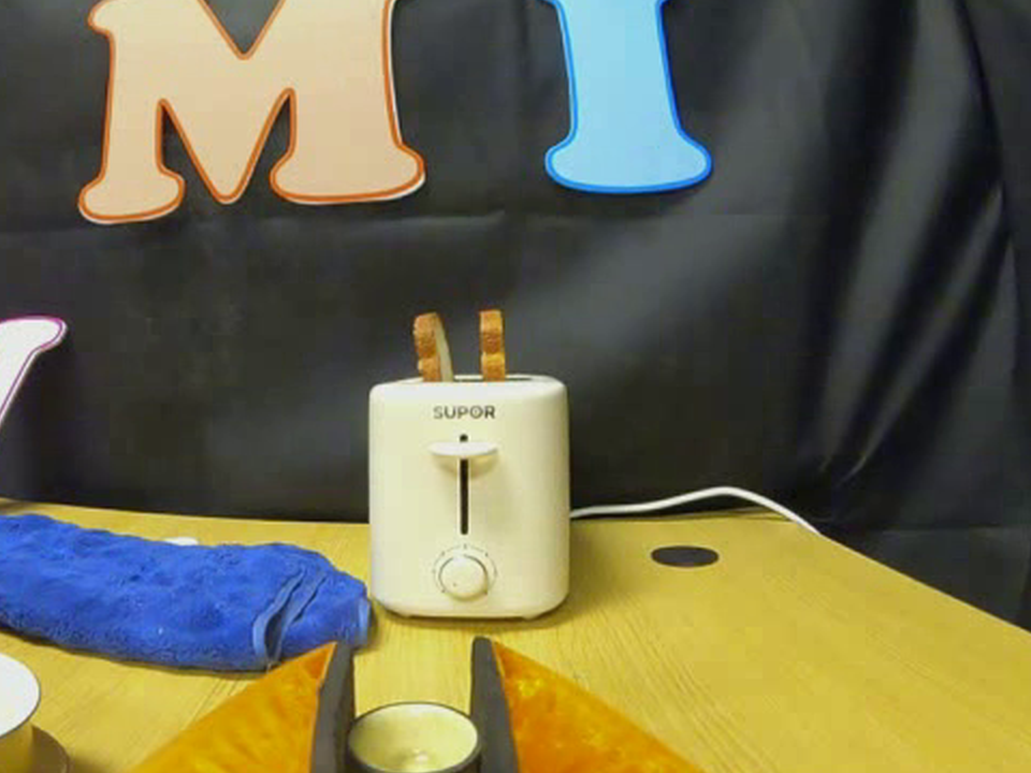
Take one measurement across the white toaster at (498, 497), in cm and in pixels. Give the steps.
Real size ≈ 12.7 cm
Endpoints: (371, 499), (568, 496)
Size in the image = √((568 - 371)² + (499 - 496)²) = 197 px
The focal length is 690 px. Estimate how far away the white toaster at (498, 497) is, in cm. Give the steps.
Distance from the camera = focal length × real size / size in the image = 690 × 12.7 / 197 = 44.5 cm
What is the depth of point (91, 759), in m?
0.229
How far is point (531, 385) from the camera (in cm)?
41.1
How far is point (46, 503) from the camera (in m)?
0.752
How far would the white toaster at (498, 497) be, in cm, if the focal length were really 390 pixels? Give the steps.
Distance from the camera = focal length × real size / size in the image = 390 × 12.7 / 197 = 25.1 cm
